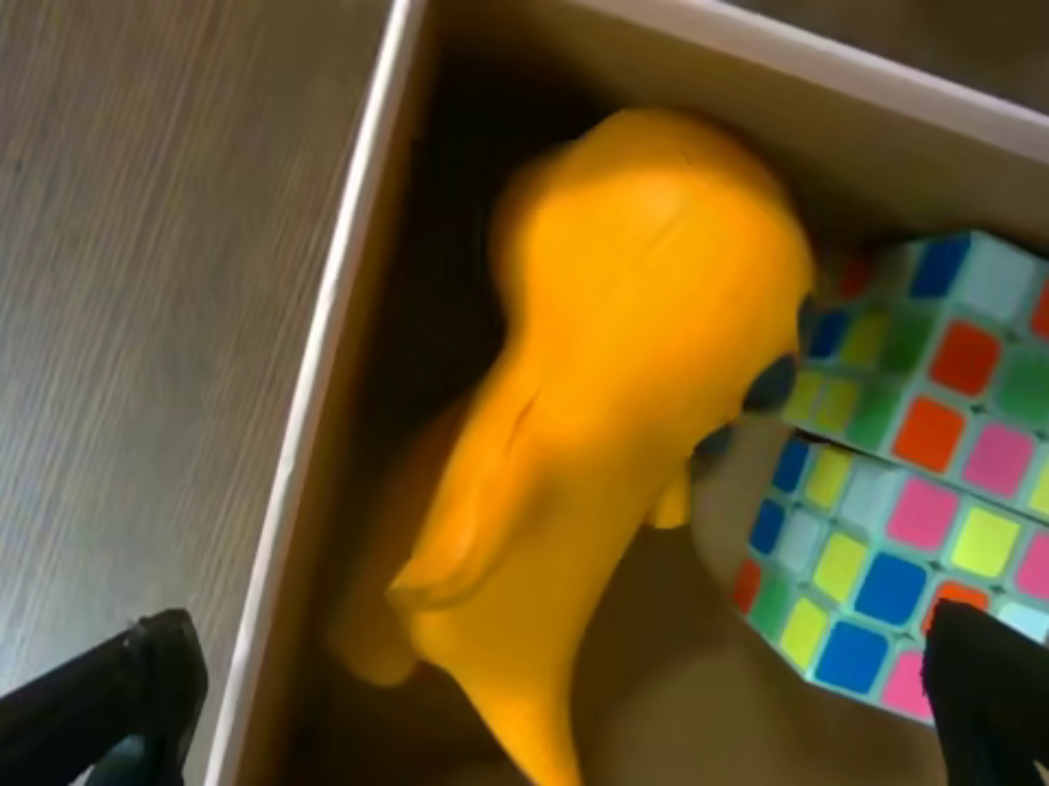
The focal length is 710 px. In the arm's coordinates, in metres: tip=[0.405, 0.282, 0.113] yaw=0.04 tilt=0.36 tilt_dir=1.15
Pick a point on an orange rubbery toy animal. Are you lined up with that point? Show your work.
Orange rubbery toy animal: pixel (650, 247)
Spot straight below the gripper: (509, 549)
Gap right in the image ~ 0.026 m
Gap up in the image ~ 0.057 m
Image right, in the arm's axes = (cos(yaw), sin(yaw)) = (cos(0.04), sin(0.04)) = (0.999, 0.040)
Image up, in the arm's axes = (-sin(yaw), cos(yaw)) = (-0.040, 0.999)
Move = gap right * image right + gap up * image up = 0.026 * (0.999, 0.040) + 0.057 * (-0.040, 0.999) = (0.024, 0.058) m
Target = tip + move = (0.405, 0.282) + (0.024, 0.058) = (0.429, 0.340) m
Distance to move = sqrt(0.024**2 + 0.058**2) = 0.063 m
Lined up (within 0.02 m)? 0.063 >= 0.02, so no
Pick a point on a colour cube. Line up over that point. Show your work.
Colour cube: pixel (980, 356)
Spot straight below the gripper: (509, 549)
Gap right in the image ~ 0.113 m
Gap up in the image ~ 0.036 m
Image right, in the arm's axes = (cos(yaw), sin(yaw)) = (cos(0.04), sin(0.04)) = (0.999, 0.040)
Image up, in the arm's axes = (-sin(yaw), cos(yaw)) = (-0.040, 0.999)
Move = gap right * image right + gap up * image up = 0.113 * (0.999, 0.040) + 0.036 * (-0.040, 0.999) = (0.111, 0.040) m
Target = tip + move = (0.405, 0.282) + (0.111, 0.040) = (0.516, 0.322) m
Distance to move = sqrt(0.111**2 + 0.040**2) = 0.118 m
Lined up before the move (within 0.02 m)? 0.118 >= 0.02, so no
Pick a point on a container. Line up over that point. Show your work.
Container: pixel (908, 156)
Spot straight below the gripper: (509, 549)
Gap right in the image ~ 0.075 m
Gap up in the image ~ 0.075 m
Image right, in the arm's axes = (cos(yaw), sin(yaw)) = (cos(0.04), sin(0.04)) = (0.999, 0.040)
Image up, in the arm's axes = (-sin(yaw), cos(yaw)) = (-0.040, 0.999)
Move = gap right * image right + gap up * image up = 0.075 * (0.999, 0.040) + 0.075 * (-0.040, 0.999) = (0.072, 0.078) m
Target = tip + move = (0.405, 0.282) + (0.072, 0.078) = (0.477, 0.360) m
Distance to move = sqrt(0.072**2 + 0.078**2) = 0.106 m
Lined up before the move (within 0.02 m)? 0.106 >= 0.02, so no
